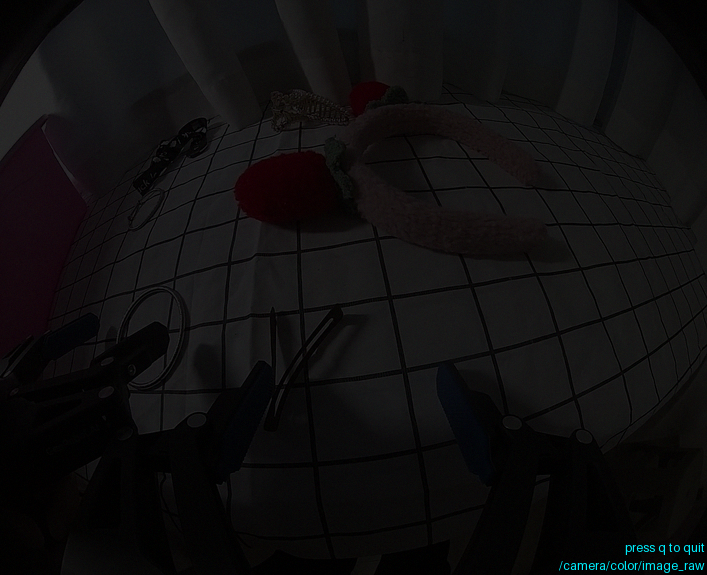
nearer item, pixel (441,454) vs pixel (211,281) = pixel (441,454)
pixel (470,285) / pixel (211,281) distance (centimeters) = 15.3
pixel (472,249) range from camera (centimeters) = 13.8
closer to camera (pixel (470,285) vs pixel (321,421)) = pixel (321,421)
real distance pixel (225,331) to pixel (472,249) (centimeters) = 14.3
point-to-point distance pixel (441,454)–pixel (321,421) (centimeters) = 5.7
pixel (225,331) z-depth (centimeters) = 13.7
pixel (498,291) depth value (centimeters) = 13.6
